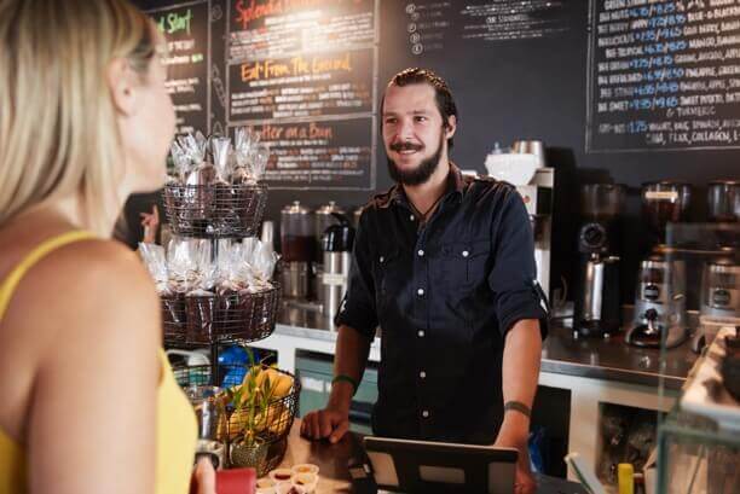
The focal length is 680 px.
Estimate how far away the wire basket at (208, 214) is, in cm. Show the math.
Edge pixels: (164, 208), (265, 209)
Real size ≈ 20.7 cm
Size in pixels = √((265 - 164)² + (209 - 208)²) = 101 px
Distance = focal length · real size / size in pixels = 680 · 20.7 / 101 = 139.4 cm
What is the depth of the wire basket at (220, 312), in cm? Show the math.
Edge pixels: (163, 321), (278, 313)
Real size ≈ 22.9 cm
Size in pixels = √((278 - 163)² + (321 - 313)²) = 115 px
Distance = focal length · real size / size in pixels = 680 · 22.9 / 115 = 135.4 cm
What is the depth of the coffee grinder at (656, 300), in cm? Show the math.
Edge pixels: (668, 253), (648, 347)
Real size ≈ 35.3 cm
Size in pixels = √((668 - 648)² + (347 - 253)²) = 96 px
Distance = focal length · real size / size in pixels = 680 · 35.3 / 96 = 250.0 cm
